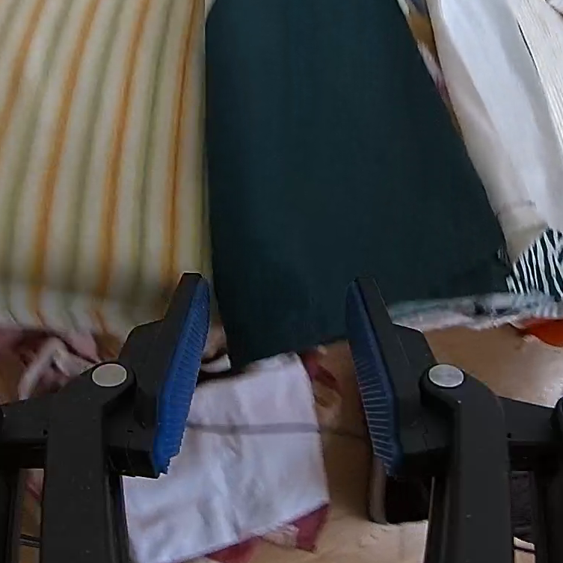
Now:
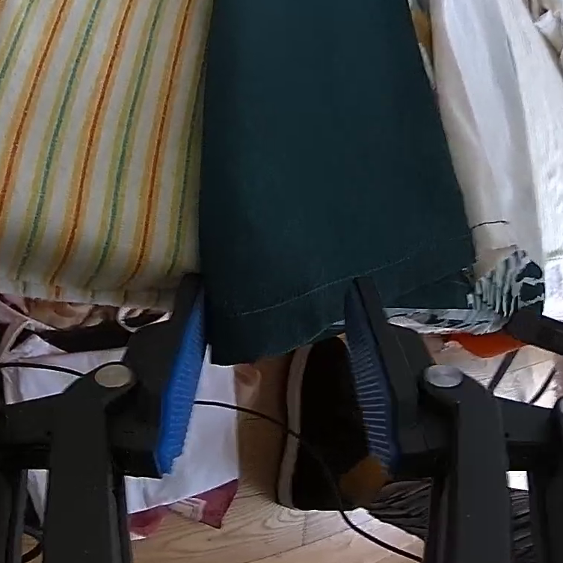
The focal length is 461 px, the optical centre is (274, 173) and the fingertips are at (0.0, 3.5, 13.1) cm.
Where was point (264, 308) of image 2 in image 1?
[282, 314]
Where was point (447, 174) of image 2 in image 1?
[464, 166]
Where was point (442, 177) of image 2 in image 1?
[460, 169]
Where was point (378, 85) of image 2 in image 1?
[379, 93]
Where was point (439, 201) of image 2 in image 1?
[459, 193]
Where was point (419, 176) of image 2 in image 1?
[433, 172]
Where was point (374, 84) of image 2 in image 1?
[375, 93]
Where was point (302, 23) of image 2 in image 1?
[294, 48]
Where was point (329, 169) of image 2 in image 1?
[337, 177]
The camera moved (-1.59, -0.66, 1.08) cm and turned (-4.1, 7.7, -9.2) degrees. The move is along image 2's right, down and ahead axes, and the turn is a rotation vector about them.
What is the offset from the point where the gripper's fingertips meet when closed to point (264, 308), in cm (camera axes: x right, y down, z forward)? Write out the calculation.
In image 1: (282, 314)
Lens distortion: small
Without the rotation = (282, 314) rotated by (4.1, -7.7, 9.2) degrees = (201, 274)
Parallax in x = 201 - 264 = -63 px
Pixels from centre = 201 - 274 = -73 px
Depth = (focal length * move right - pixels from centre * move ahead) / parallax = (461 * (-1.59) - (-73) * 1.08) / (-63) = (-732.99 - (-78.84)) / (-63) = -654.15 / (-63) = 10.4 cm
Right of the camera ≈ -0.2 cm
Down from the camera ≈ 3.2 cm
Offset = (right, down, depth) - fingertips = (-0.2, 3.2, 10.4) - (0.0, 3.5, 13.1) = (-0.2, -0.3, -2.7) cm
Would the fingertips close on that exact spot? maybe
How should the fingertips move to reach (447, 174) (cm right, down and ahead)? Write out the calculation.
In image 1: (464, 166)
Lens distortion: noticeable, but triangulation still works here
Without the rotation = (464, 166) rotated by (4.1, -7.7, 9.2) degrees = (397, 158)
Parallax in x = 397 - 447 = -50 px
Pixels from centre = 397 - 274 = 123 px
Depth = (focal length * move right - pixels from centre * move ahead) / parallax = (461 * (-1.59) - 123 * 1.08) / (-50) = (-732.99 - 132.84) / (-50) = -865.83 / (-50) = 17.3 cm
Right of the camera ≈ 6.8 cm
Down from the camera ≈ 0.1 cm
Offset = (right, down, depth) - fingertips = (6.8, 0.1, 17.3) - (0.0, 3.5, 13.1) = (6.8, -3.4, 4.2) cm
Would the fingertips close on that exact spot? no
